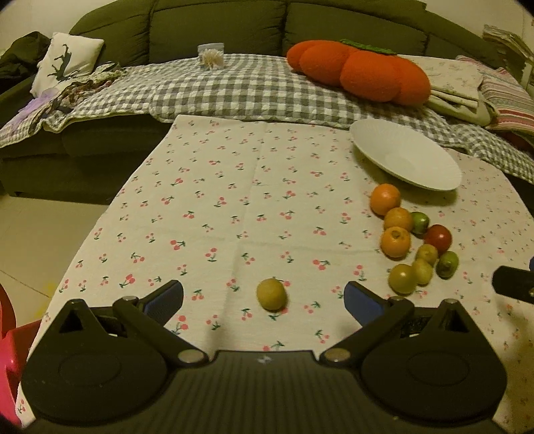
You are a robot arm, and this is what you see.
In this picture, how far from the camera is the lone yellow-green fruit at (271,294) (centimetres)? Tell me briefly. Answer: Approximately 20.0 cm.
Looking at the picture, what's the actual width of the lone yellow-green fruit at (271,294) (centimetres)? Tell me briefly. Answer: Just about 2.5 cm.
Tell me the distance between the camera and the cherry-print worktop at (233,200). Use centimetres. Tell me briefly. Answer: Its depth is about 30.1 cm.
